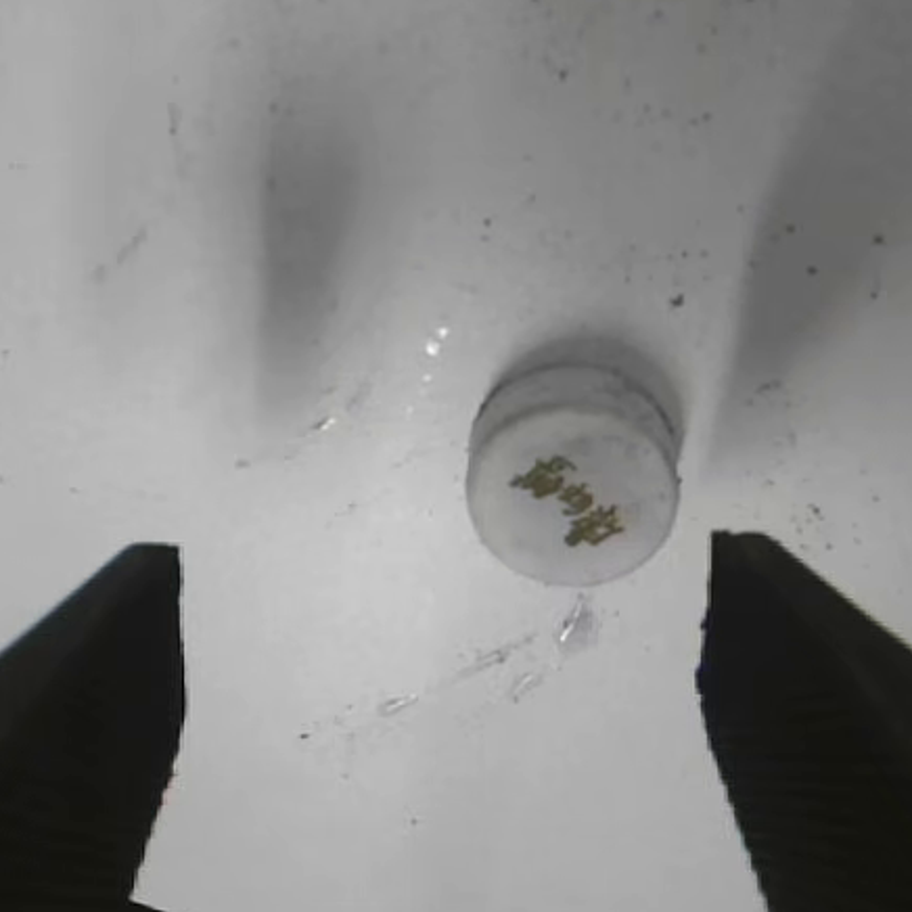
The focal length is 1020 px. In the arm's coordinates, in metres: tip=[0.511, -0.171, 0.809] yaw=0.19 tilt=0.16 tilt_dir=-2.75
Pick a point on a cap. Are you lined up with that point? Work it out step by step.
Cap: pixel (576, 475)
Spot straight below the gripper: (468, 516)
Gap right in the picture ≈ 0.014 m
Gap up in the picture ≈ 0.008 m
Picture right, in the arm's axes = (cos(yaw), sin(yaw)) = (cos(0.19), sin(0.19)) = (0.982, 0.189)
Picture up, in the arm's axes = (-sin(yaw), cos(yaw)) = (-0.189, 0.982)
Move = gap right × picture right + gap up × picture up = 0.014 × (0.982, 0.189) + 0.008 × (-0.189, 0.982) = (0.012, 0.011) m
New position = tip + move = (0.511, -0.171) + (0.012, 0.011) = (0.523, -0.160) m
Length of the move = √(0.012² + 0.011²) = 0.016 m
Lined up (within 0.02 m)? 0.016 < 0.02, so yes
